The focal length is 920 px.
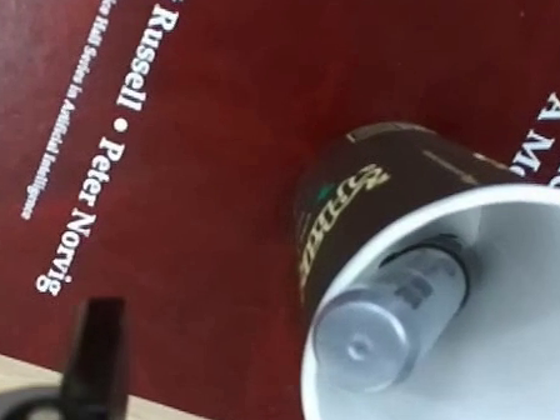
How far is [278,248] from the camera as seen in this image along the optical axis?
12.22 inches

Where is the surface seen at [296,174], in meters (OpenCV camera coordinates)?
(0.005, -0.012, 0.302)

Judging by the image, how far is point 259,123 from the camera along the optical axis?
0.294 metres

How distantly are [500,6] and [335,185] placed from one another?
8.4cm

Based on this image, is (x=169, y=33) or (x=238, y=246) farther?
(x=238, y=246)

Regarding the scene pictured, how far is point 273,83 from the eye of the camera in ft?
0.953

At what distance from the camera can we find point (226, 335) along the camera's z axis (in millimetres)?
319

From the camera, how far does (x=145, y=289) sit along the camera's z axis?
12.15 inches

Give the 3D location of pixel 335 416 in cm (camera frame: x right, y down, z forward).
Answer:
(1.3, 5.0, 22.3)

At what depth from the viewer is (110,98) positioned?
0.933 ft

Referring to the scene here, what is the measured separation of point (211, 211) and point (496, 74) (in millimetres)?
101

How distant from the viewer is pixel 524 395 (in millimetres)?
251

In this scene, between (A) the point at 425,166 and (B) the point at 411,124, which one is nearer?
(A) the point at 425,166

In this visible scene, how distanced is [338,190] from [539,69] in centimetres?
9.0

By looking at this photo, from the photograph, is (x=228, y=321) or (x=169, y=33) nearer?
(x=169, y=33)

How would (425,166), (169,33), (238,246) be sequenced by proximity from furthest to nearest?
(238,246), (169,33), (425,166)

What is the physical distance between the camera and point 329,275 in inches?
8.31

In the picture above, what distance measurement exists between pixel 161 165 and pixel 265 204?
0.037 metres

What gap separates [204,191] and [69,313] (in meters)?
0.063

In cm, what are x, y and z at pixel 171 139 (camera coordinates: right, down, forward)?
(-3.5, -2.3, 29.2)

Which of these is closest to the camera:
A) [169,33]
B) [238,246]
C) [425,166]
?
[425,166]

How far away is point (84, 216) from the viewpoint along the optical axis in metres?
0.296

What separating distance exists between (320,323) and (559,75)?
6.30 inches
